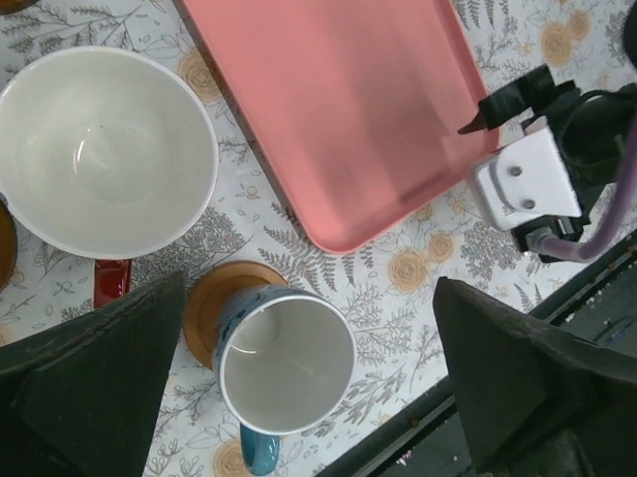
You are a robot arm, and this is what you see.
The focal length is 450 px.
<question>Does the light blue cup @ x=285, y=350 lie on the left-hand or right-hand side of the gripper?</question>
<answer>left</answer>
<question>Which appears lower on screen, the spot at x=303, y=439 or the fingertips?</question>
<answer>the spot at x=303, y=439</answer>
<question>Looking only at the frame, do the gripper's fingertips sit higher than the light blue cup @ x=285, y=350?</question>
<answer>yes</answer>
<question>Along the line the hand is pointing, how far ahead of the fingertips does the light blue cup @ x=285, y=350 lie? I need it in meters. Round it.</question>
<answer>0.06 m</answer>
